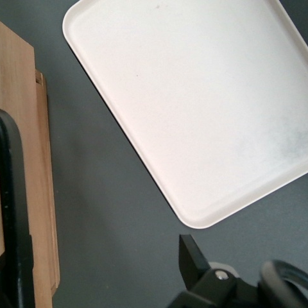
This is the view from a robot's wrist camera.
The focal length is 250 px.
The nearby cream plastic tray at (199, 109) is located 26.7 centimetres from the end effector's fingertips.
